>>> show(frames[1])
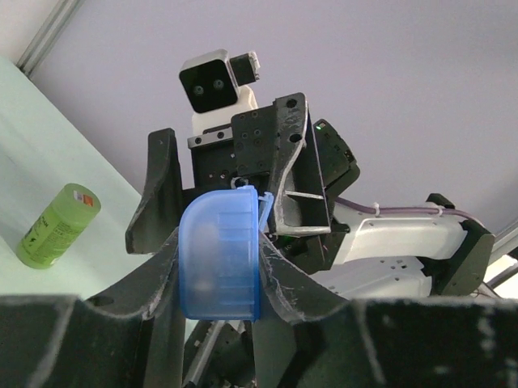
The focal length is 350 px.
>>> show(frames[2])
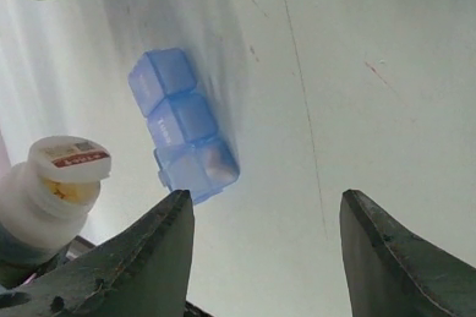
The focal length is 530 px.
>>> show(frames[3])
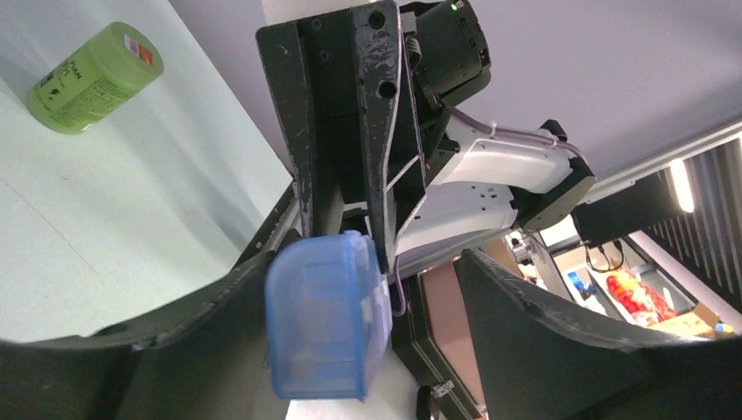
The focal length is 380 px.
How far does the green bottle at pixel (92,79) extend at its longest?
About 11.6cm

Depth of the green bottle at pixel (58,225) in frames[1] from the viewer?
About 39.6cm

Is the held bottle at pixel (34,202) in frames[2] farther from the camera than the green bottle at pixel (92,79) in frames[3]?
No

